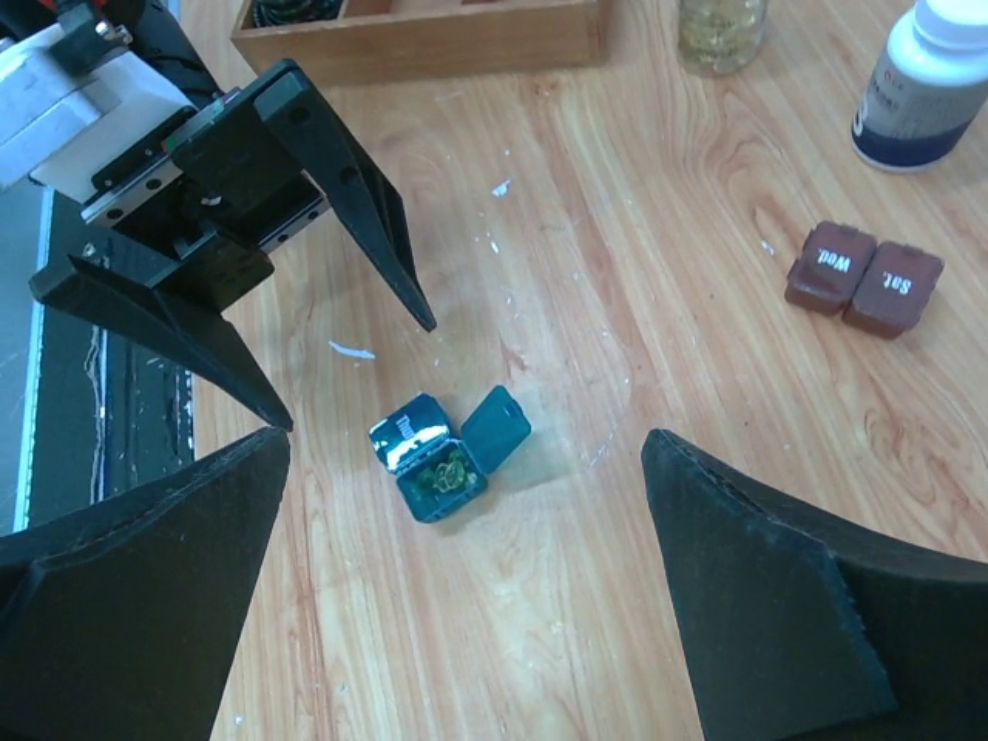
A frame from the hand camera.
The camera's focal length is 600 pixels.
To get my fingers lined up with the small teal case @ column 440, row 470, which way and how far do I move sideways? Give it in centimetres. left: 1.8 cm
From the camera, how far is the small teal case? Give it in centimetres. 30.6 cm
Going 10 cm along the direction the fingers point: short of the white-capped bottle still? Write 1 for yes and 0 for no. 1
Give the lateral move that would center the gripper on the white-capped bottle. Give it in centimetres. right: 20.4 cm
